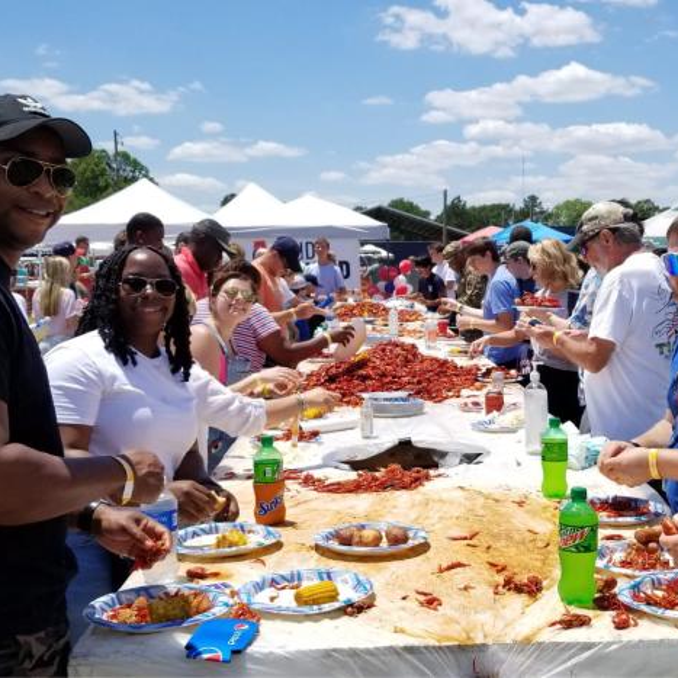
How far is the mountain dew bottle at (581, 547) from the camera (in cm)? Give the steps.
Endpoints: (577, 486), (577, 608)
True size ~ 33.4 cm
Size in the image = 608 - 486 = 122 px
Focal length ~ 870 px
Depth = focal length * true size / size in the image = 870 * 33.4 / 122 = 238.2 cm
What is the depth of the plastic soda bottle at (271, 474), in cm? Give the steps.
Endpoints: (267, 434), (270, 525)
True size ~ 33.7 cm
Size in the image = sqrt((270 - 267)**2 + (525 - 434)**2) = 91 px
Depth = focal length * true size / size in the image = 870 * 33.7 / 91 = 322.2 cm
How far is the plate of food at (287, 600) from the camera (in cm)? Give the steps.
Endpoints: (238, 595), (374, 587)
True size ~ 38.7 cm
Size in the image = sqrt((374 - 238)**2 + (595 - 587)**2) = 136 px
Depth = focal length * true size / size in the image = 870 * 38.7 / 136 = 247.6 cm
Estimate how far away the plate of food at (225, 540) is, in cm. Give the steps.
Endpoints: (175, 542), (282, 538)
True size ~ 35.9 cm
Size in the image = sqrt((282 - 175)**2 + (542 - 538)**2) = 107 px
Depth = focal length * true size / size in the image = 870 * 35.9 / 107 = 291.9 cm
